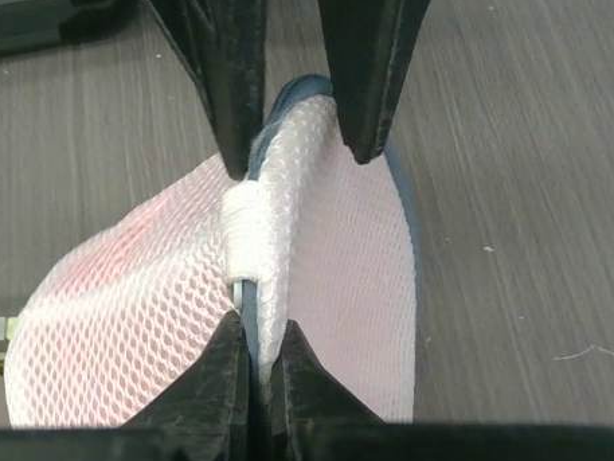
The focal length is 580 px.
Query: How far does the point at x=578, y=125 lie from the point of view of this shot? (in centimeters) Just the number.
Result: 43.7
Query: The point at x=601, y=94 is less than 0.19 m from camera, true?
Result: no
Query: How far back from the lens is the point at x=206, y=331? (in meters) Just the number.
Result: 0.155
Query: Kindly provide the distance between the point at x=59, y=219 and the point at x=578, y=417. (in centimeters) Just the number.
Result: 34.7
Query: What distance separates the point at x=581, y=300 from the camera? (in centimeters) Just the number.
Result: 38.5
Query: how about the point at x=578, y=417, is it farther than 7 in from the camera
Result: yes
